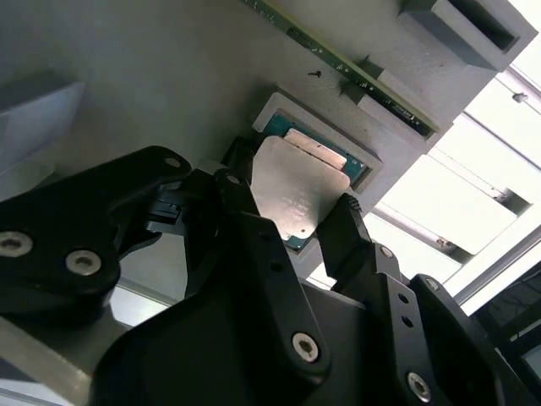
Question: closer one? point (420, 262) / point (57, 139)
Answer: point (57, 139)

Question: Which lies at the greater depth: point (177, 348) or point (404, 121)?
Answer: point (404, 121)

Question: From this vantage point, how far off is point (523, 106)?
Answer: around 15.1 centimeters

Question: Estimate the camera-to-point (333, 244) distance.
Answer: around 14.5 centimeters

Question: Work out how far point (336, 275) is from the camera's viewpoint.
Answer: around 13.4 centimeters

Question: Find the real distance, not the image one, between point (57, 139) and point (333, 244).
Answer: around 13.0 centimeters

